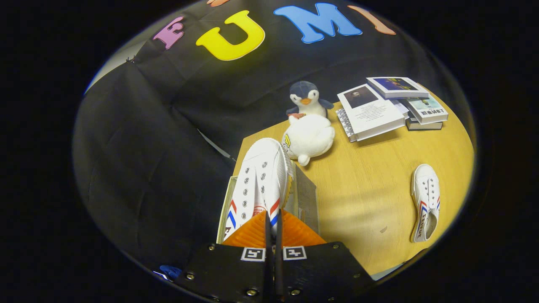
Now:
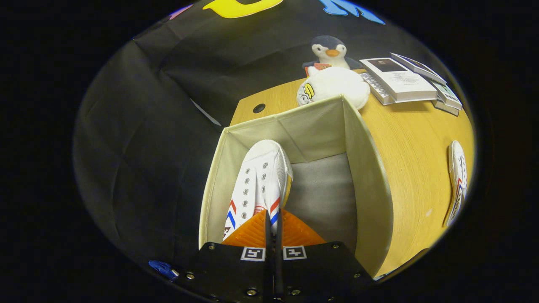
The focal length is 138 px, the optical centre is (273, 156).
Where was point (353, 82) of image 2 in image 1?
[320, 130]
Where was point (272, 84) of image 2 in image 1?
[269, 123]
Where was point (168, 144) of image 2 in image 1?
[187, 173]
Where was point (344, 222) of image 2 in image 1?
hidden
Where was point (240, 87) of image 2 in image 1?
[243, 126]
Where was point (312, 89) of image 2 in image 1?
[289, 140]
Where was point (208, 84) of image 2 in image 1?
[216, 123]
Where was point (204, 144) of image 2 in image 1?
[217, 173]
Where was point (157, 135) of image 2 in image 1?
[177, 166]
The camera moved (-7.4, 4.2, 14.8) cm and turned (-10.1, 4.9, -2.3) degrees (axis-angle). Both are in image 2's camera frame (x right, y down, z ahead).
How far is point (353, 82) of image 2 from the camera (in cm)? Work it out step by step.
In image 1: (320, 130)
Lens distortion: too large to triangulate
Estimated depth ≈ 23.3 cm
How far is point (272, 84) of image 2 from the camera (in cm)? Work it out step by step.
In image 1: (269, 123)
Lens distortion: too large to triangulate
Estimated depth ≈ 60.0 cm
